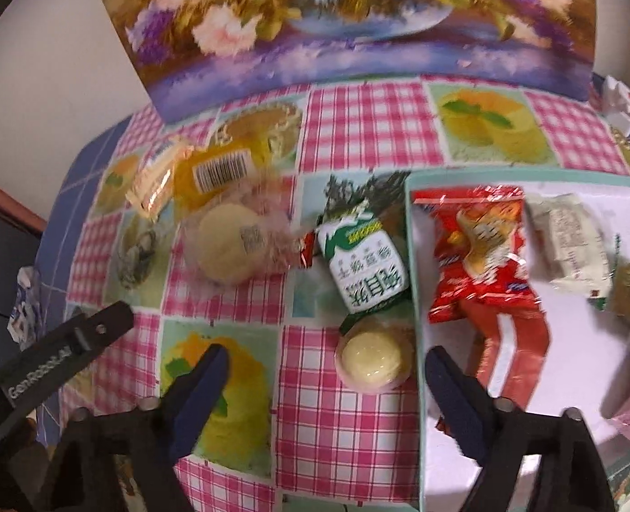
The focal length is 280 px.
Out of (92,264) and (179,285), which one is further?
(92,264)

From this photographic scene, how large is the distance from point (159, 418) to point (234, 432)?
0.133m

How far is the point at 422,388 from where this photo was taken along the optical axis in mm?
122

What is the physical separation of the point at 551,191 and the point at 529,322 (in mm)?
122

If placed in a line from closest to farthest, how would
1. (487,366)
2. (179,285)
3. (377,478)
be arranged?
(487,366) < (377,478) < (179,285)

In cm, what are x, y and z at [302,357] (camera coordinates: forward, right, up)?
(17.4, -0.8, -6.7)

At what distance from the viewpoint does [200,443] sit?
168 millimetres

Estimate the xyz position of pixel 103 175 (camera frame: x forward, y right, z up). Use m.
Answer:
(0.363, -0.372, 0.146)

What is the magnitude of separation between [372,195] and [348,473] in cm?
19.9

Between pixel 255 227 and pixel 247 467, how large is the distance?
17.4cm

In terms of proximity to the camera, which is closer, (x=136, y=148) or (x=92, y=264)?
(x=92, y=264)

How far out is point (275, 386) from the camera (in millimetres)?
171

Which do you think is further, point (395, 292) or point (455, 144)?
point (455, 144)

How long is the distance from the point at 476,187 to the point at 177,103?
0.373 m

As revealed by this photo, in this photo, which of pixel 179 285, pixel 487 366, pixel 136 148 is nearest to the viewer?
pixel 487 366

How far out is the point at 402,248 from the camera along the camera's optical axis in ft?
0.589

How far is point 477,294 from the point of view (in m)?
0.129

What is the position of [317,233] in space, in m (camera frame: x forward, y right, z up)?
(0.174, 0.001, 0.014)

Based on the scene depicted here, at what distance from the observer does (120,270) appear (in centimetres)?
25.9

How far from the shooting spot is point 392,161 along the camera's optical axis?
0.207m

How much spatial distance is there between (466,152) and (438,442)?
0.715 ft

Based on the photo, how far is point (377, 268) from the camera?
0.513 ft

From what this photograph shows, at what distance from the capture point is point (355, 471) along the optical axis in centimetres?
13.6
